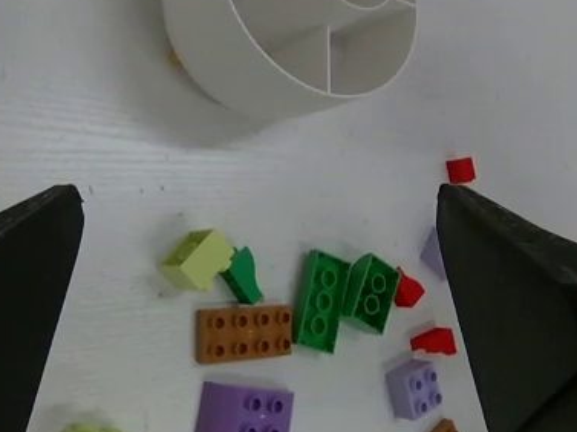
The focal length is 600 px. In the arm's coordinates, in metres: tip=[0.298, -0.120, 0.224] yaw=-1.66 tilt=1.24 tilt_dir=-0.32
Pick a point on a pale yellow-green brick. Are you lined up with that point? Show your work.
Pale yellow-green brick: pixel (204, 253)
Going straight down, the gripper lands at: (45, 257)
Gap right in the picture ~ 0.080 m
Gap up in the picture ~ 0.004 m
Picture right, in the arm's axes = (cos(yaw), sin(yaw)) = (cos(-1.66), sin(-1.66)) = (-0.089, -0.996)
Picture up, in the arm's axes = (-sin(yaw), cos(yaw)) = (0.996, -0.089)
Move = gap right * picture right + gap up * picture up = 0.080 * (-0.089, -0.996) + 0.004 * (0.996, -0.089) = (-0.003, -0.080) m
Target = tip + move = (0.298, -0.120) + (-0.003, -0.080) = (0.295, -0.200) m
Length of the move = sqrt((-0.003)**2 + (-0.080)**2) = 0.080 m
Lined up (within 0.02 m)? 0.080 >= 0.02, so no
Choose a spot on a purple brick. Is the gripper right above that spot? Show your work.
Purple brick: pixel (237, 415)
Going straight down, the gripper lands at: (45, 257)
Gap right in the picture ~ 0.113 m
Gap up in the picture ~ -0.086 m
Picture right, in the arm's axes = (cos(yaw), sin(yaw)) = (cos(-1.66), sin(-1.66)) = (-0.089, -0.996)
Picture up, in the arm's axes = (-sin(yaw), cos(yaw)) = (0.996, -0.089)
Move = gap right * picture right + gap up * picture up = 0.113 * (-0.089, -0.996) + (-0.086) * (0.996, -0.089) = (-0.096, -0.105) m
Target = tip + move = (0.298, -0.120) + (-0.096, -0.105) = (0.202, -0.225) m
Length of the move = sqrt((-0.096)**2 + (-0.105)**2) = 0.142 m
Lined up (within 0.02 m)? 0.142 >= 0.02, so no
